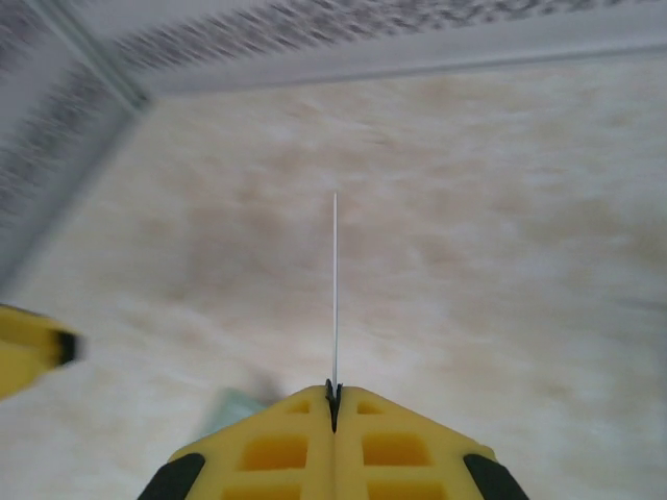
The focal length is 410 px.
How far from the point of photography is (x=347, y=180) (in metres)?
0.465

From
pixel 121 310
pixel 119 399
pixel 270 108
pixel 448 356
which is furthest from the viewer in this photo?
pixel 270 108

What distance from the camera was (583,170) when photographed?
1.190 feet

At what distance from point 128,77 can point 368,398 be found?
34.46 inches

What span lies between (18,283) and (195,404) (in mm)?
423

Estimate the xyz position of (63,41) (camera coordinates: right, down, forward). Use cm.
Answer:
(-46.3, -36.5, 69.3)

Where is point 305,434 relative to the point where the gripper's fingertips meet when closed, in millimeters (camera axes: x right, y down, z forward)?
(-5, -4, -23)

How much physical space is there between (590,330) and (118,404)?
438 millimetres

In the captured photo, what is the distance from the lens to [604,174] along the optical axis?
0.354 meters

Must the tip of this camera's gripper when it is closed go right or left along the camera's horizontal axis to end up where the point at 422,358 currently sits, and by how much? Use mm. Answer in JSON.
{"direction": "right", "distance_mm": 71}

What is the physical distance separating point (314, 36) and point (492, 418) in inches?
20.34

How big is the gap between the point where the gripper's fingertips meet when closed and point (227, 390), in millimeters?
316

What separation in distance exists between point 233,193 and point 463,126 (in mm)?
288

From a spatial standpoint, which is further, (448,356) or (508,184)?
(508,184)

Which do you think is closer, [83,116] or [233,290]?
[233,290]

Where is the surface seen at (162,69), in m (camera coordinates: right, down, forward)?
(-0.308, -0.333, 0.729)

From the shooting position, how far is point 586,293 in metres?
0.309

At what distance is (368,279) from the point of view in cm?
38.7

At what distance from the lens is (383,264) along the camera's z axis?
39.0 centimetres

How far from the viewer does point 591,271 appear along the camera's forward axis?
315mm

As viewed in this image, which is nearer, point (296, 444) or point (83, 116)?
point (296, 444)

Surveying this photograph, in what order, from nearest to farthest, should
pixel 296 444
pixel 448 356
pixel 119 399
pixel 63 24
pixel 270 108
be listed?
pixel 296 444 < pixel 448 356 < pixel 119 399 < pixel 270 108 < pixel 63 24

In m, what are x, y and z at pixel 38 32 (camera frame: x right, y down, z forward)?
(-0.481, -0.361, 0.661)

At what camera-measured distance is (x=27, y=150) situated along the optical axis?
0.669 metres

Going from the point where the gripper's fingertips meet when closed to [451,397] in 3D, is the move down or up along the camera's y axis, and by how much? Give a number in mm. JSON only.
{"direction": "down", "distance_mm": 72}

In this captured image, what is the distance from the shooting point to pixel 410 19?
19.35 inches

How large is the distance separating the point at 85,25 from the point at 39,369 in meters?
0.740
